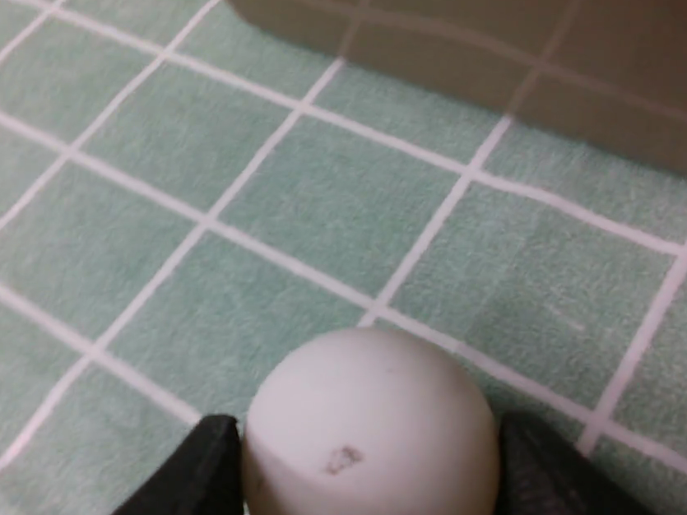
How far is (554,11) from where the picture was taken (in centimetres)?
12.6

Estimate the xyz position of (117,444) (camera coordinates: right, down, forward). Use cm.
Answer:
(-5.0, 4.1, 16.4)

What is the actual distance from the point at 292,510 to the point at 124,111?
16.3 cm

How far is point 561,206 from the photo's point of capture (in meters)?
0.17

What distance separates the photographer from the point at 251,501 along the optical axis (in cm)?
10.8

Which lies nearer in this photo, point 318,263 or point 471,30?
point 471,30

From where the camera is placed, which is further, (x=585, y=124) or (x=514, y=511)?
(x=585, y=124)

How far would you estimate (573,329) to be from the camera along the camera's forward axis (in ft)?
0.51

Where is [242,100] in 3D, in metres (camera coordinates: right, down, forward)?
(-0.030, -0.046, 0.219)

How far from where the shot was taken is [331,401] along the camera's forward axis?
104 millimetres

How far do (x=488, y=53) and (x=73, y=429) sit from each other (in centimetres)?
12.2

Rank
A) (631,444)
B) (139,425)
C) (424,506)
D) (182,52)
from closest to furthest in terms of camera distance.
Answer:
1. (424,506)
2. (631,444)
3. (139,425)
4. (182,52)

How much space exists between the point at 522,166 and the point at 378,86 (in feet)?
0.16

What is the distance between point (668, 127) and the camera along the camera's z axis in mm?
145

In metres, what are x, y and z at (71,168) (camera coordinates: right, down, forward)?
(-0.080, -0.026, 0.221)

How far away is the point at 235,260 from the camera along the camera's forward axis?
0.609 ft

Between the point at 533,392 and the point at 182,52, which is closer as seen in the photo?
the point at 533,392

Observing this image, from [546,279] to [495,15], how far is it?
58mm

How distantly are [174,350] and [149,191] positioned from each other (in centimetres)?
5.4

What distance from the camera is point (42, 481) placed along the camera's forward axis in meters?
0.16

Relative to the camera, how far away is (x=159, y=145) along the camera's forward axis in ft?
0.71

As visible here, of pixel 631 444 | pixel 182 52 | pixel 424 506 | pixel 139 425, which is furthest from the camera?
pixel 182 52

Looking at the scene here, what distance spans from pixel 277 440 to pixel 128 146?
14.1 centimetres
